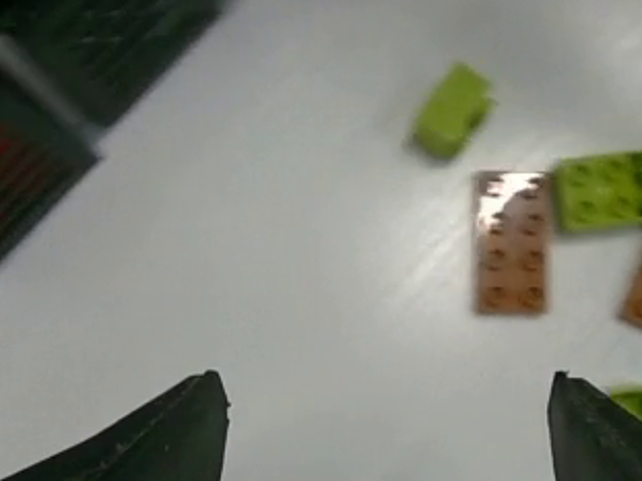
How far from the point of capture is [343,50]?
14.96 inches

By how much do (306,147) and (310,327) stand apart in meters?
0.081

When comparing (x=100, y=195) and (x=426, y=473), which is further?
(x=100, y=195)

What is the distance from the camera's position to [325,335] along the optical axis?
1.186 ft

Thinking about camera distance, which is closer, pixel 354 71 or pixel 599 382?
pixel 599 382

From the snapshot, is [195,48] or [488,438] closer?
[488,438]

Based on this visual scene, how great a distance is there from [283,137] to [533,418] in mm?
170

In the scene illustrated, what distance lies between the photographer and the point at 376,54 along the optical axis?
379 millimetres

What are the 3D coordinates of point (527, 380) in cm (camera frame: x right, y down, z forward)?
(9.3, 6.3, 35.1)

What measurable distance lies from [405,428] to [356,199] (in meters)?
0.105

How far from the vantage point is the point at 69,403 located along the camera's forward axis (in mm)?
366

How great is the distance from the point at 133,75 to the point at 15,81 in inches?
2.89

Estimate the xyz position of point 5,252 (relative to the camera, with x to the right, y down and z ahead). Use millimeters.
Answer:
(-137, 6, 372)

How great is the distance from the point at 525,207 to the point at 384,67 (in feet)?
0.301

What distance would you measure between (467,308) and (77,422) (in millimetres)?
179

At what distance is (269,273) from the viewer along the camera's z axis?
0.367 meters

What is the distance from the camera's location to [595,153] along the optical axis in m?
0.364

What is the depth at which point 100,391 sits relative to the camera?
36.5cm

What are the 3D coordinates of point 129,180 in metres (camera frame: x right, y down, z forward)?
(-0.085, -0.026, 0.378)

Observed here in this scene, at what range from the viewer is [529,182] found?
356 mm

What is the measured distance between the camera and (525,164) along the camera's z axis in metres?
0.366
